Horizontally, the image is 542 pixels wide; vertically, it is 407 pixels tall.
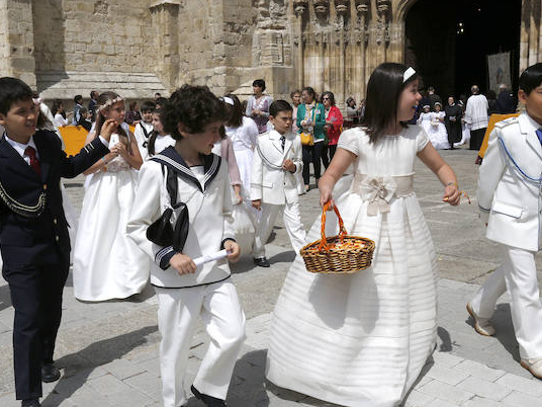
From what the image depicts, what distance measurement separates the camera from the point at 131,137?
550 centimetres

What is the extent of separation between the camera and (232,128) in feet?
24.3

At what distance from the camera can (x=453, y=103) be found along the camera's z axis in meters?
19.7

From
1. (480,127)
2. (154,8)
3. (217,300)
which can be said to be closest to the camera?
(217,300)

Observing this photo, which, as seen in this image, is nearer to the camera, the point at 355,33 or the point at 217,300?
the point at 217,300

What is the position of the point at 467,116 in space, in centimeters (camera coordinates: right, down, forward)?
(571, -250, 1823)

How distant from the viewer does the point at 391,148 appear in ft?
11.5

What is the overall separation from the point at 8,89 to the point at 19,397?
63.8 inches

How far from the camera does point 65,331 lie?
15.2ft

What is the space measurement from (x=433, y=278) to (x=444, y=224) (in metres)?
4.86

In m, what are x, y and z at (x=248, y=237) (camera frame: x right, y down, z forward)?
(-0.24, 0.35, 6.40)

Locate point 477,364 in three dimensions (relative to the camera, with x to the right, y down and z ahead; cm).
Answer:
(131, 102, 389)

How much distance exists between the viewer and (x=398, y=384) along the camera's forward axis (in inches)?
126

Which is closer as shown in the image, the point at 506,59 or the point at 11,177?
the point at 11,177

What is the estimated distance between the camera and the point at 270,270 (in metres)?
6.45

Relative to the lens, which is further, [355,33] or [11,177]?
[355,33]

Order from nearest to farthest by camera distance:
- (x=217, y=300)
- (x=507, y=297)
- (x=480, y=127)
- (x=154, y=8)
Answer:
(x=217, y=300), (x=507, y=297), (x=480, y=127), (x=154, y=8)

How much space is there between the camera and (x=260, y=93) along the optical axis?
10.2 meters

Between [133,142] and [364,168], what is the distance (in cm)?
268

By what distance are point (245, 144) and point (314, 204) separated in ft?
9.02

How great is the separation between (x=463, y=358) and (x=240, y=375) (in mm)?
1458

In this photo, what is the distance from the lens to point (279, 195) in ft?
22.3

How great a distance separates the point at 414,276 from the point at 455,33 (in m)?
22.6
